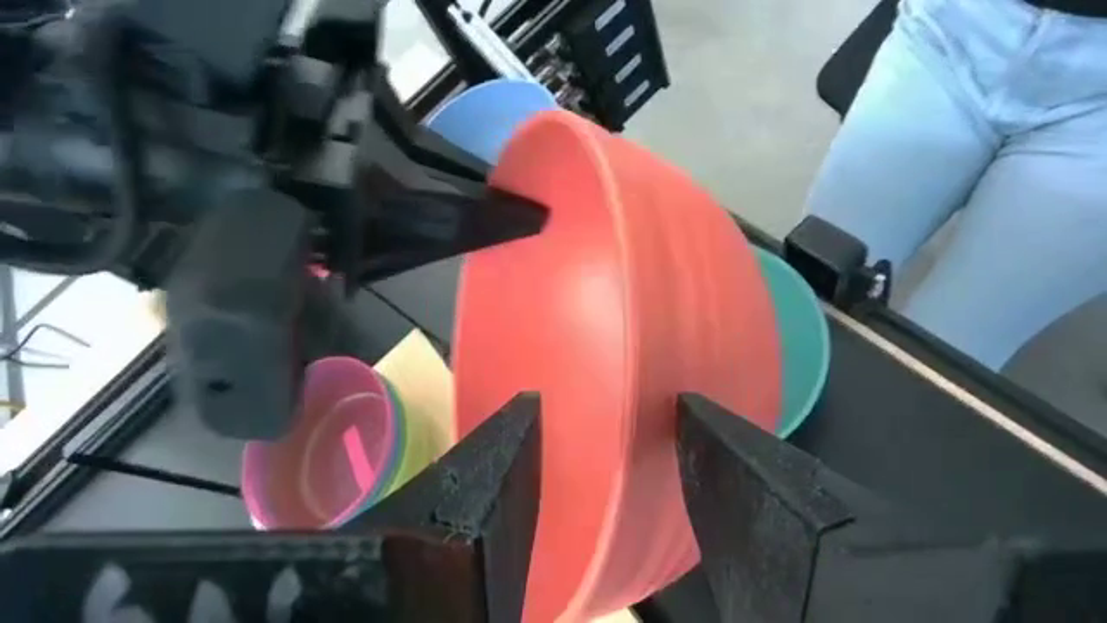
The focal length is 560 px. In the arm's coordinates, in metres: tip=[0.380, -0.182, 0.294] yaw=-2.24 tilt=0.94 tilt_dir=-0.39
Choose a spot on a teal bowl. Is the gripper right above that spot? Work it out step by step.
Teal bowl: at (801, 321)
Going straight down, the gripper lands at: (612, 417)
Offset right in the image ~ 0.061 m
Offset up in the image ~ 0.136 m
Image right, in the arm's axes = (cos(yaw), sin(yaw)) = (cos(-2.24), sin(-2.24)) = (-0.620, -0.784)
Image up, in the arm's axes = (-sin(yaw), cos(yaw)) = (0.784, -0.620)
Move = offset right * image right + offset up * image up = 0.061 * (-0.620, -0.784) + 0.136 * (0.784, -0.620) = (0.069, -0.132) m
New position = tip + move = (0.380, -0.182) + (0.069, -0.132) = (0.449, -0.314) m
Distance to move = sqrt(0.069**2 + (-0.132)**2) = 0.149 m
Lined up (within 0.02 m)? 0.149 >= 0.02, so no
